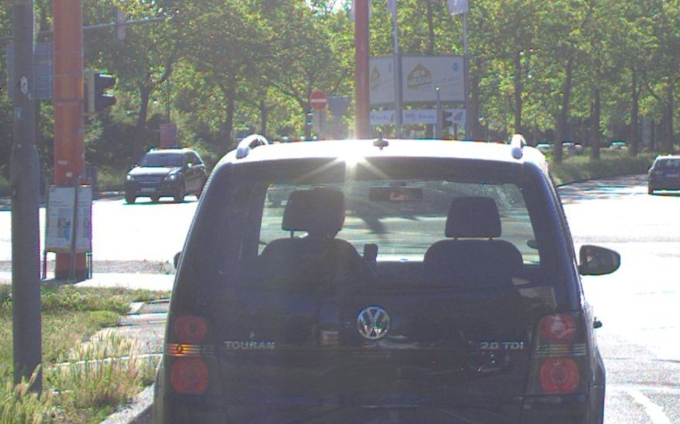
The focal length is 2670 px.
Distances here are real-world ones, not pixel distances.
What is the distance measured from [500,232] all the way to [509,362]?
6.28ft

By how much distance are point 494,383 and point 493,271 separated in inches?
15.4

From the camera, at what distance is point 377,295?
9.39 metres

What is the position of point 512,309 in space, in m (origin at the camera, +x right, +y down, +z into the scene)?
(0.61, 0.34, 9.42)

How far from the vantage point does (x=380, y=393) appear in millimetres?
9426

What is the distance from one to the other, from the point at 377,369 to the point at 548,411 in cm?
62

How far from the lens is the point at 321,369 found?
30.9 feet

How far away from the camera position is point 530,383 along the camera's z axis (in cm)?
939

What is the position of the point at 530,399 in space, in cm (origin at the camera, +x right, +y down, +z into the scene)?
(68, 66, 948)

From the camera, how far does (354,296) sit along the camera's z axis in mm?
11140

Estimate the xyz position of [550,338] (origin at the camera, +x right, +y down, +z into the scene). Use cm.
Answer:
(74, 44, 939)

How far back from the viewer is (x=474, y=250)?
9.46 metres

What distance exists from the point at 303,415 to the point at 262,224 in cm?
204

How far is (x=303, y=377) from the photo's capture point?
9401 mm

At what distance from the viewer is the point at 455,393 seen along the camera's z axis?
31.0ft

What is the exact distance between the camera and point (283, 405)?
9484 mm
